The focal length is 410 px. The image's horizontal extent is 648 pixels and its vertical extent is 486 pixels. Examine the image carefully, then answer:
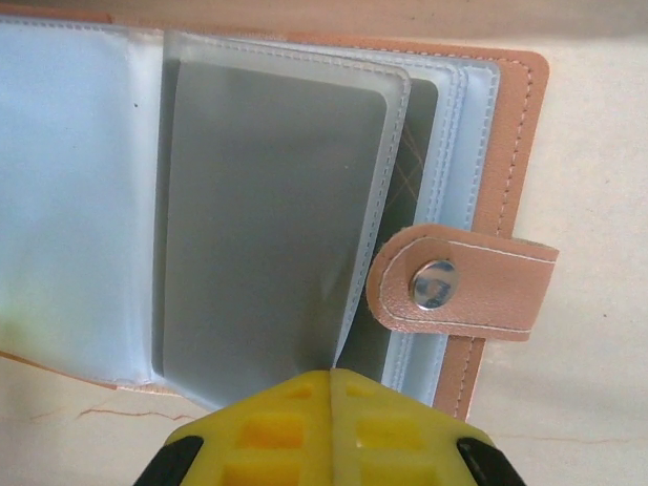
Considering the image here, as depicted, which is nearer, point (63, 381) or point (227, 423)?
point (227, 423)

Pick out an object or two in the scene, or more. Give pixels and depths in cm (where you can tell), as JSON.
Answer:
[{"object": "clear pockets", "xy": [76, 183]}, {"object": "snap", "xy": [432, 282], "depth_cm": 7.5}]

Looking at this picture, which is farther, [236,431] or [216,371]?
[216,371]

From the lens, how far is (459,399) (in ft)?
0.365

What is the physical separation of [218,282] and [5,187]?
6.5 centimetres

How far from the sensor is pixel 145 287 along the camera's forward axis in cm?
11.0

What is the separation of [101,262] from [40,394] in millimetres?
67

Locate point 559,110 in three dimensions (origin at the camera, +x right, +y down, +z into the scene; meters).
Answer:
(0.053, -0.030, 0.092)

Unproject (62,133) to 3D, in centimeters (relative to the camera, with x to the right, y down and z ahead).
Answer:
(-6.5, -2.7, 10.2)

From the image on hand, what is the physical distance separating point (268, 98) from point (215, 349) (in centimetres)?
6.4

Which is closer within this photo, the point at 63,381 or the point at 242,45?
the point at 242,45

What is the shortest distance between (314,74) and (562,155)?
0.195 feet

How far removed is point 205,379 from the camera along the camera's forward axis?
111mm

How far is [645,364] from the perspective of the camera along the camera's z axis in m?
0.103

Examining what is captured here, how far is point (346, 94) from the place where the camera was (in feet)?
0.279

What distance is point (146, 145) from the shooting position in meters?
0.099

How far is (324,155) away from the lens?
0.291 feet

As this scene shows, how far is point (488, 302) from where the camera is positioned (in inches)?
3.22
